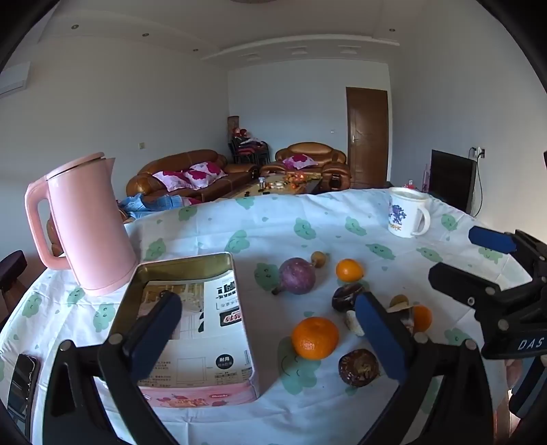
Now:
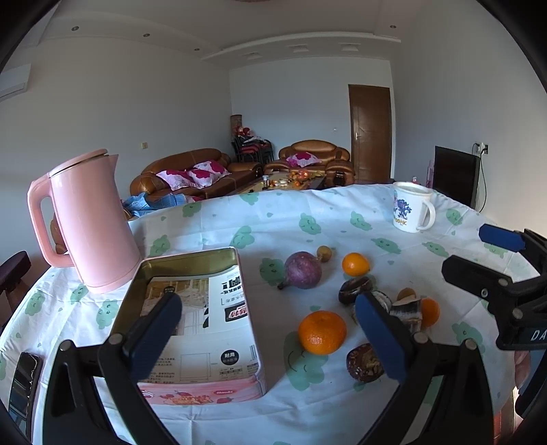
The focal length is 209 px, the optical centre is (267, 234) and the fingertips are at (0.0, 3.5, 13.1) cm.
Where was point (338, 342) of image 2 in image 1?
[330, 347]
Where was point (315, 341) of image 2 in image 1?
[307, 347]
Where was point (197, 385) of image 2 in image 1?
[193, 389]
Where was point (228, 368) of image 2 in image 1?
[223, 372]
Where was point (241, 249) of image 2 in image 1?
[236, 253]
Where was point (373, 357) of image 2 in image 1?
[364, 362]
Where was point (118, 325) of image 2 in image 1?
[116, 327]
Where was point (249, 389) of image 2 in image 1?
[243, 393]
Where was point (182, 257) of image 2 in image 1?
[177, 262]
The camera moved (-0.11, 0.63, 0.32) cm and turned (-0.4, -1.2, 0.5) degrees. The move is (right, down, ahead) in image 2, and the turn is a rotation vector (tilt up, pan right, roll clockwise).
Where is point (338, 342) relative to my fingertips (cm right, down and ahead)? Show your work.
In image 1: (330, 347)
Lens distortion: too large to triangulate
Estimated depth ≈ 16.6 cm
Right of the camera ≈ 6.6 cm
Down from the camera ≈ 9.9 cm
From the fingertips = (right, down, depth) − fingertips = (6.6, 9.9, 16.6) − (0.0, 3.5, 13.1) = (6.6, 6.4, 3.5) cm
Would closing now pinch that exact spot? no
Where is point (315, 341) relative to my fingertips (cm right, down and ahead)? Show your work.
In image 1: (307, 347)
Lens distortion: too large to triangulate
Estimated depth ≈ 16.8 cm
Right of the camera ≈ 4.3 cm
Down from the camera ≈ 9.7 cm
From the fingertips = (right, down, depth) − fingertips = (4.3, 9.7, 16.8) − (0.0, 3.5, 13.1) = (4.3, 6.2, 3.7) cm
Would closing now pinch that exact spot? no
